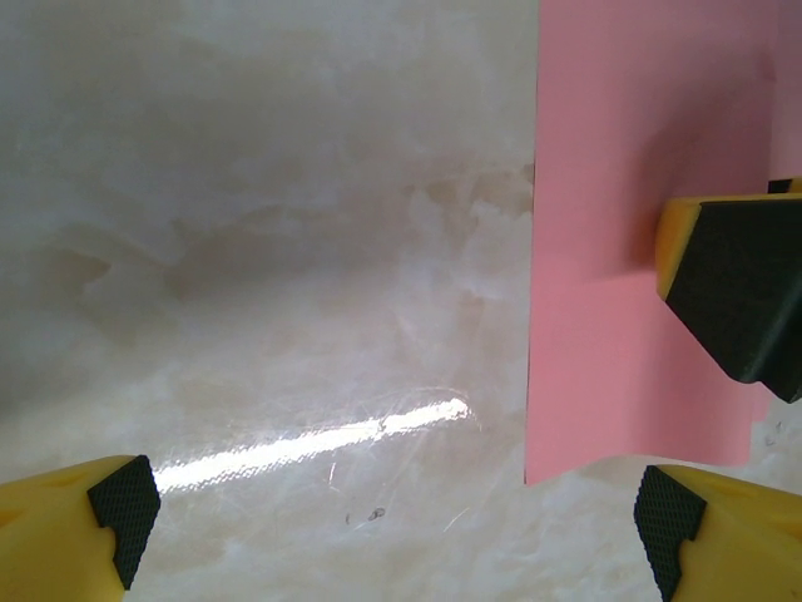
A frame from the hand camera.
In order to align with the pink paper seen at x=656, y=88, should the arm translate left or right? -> right
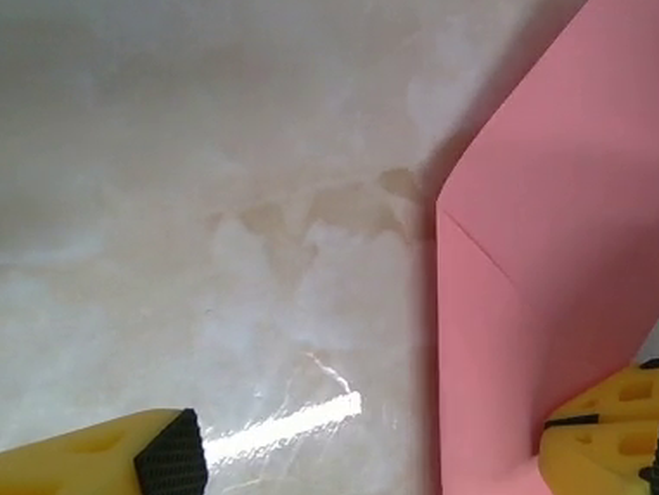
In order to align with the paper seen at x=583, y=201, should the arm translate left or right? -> right
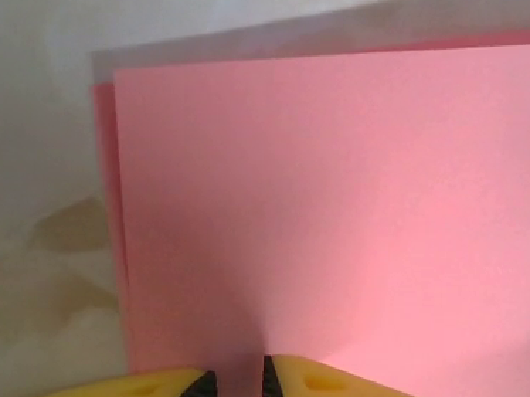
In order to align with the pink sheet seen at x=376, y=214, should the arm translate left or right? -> right
